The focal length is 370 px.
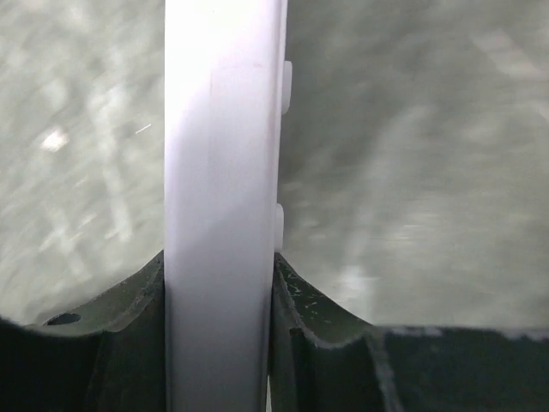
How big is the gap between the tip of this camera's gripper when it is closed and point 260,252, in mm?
50

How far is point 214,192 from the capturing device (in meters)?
0.099

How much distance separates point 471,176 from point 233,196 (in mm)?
124

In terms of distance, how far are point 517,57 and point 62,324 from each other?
0.183 m

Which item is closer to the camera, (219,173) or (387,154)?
(219,173)

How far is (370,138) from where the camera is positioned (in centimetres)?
17.5

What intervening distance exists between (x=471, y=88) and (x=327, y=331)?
138mm

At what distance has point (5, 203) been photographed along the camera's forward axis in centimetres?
21.8

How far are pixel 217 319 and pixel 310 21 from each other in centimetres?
13.1

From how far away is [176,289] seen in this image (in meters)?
0.100

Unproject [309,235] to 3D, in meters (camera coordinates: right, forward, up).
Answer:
(0.017, 0.194, -0.015)

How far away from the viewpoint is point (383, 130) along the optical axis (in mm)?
173

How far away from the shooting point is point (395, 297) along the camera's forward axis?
0.198 meters

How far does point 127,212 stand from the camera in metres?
0.207

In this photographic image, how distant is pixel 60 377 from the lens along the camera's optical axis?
47 millimetres

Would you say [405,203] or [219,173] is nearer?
[219,173]

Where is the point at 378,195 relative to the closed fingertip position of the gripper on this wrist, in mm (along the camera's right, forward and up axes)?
(69, 35, 24)

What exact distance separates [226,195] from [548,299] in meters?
0.174

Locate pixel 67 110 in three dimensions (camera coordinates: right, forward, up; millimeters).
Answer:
(-113, 192, 52)

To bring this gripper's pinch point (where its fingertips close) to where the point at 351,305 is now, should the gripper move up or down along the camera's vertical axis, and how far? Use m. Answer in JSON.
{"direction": "down", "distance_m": 0.035}

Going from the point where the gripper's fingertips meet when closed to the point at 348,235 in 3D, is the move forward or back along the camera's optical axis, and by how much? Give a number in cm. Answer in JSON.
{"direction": "forward", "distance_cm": 4.3}

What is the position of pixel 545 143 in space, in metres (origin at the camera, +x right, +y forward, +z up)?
(0.113, 0.166, 0.026)

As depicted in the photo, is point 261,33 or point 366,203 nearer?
point 261,33

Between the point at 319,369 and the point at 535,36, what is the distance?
0.546 feet

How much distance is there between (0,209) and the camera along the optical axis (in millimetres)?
220
